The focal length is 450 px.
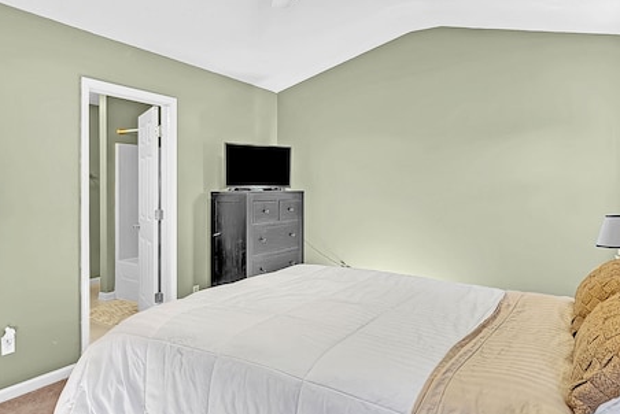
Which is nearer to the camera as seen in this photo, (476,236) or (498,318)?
(498,318)

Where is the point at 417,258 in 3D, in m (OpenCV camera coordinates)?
(1.03, 0.50, 4.32)

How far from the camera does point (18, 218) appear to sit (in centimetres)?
284

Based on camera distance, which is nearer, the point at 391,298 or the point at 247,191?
the point at 391,298

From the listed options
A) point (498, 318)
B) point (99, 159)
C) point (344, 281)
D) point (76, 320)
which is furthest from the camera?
point (99, 159)

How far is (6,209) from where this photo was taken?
9.13 feet

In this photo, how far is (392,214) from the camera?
4.46 meters

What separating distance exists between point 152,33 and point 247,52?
87 cm

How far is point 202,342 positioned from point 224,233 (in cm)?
270

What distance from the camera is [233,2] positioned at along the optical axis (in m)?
3.27

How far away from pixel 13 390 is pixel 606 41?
194 inches

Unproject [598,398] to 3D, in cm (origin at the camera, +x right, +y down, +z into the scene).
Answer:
(71, 47, 108)

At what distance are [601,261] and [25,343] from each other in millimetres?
4288

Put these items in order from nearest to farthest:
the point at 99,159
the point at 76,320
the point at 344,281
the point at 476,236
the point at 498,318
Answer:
the point at 498,318
the point at 344,281
the point at 76,320
the point at 476,236
the point at 99,159

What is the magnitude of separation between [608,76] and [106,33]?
3.83 m

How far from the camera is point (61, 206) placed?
3079 mm

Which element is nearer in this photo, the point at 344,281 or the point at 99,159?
the point at 344,281

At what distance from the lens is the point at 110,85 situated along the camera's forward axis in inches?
133

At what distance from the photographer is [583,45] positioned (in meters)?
3.72

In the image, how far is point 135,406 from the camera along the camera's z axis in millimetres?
1616

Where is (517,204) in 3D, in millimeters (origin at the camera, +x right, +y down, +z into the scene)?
(1810, -12, 3938)

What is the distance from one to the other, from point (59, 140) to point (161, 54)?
116 cm

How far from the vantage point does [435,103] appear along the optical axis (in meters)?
4.30
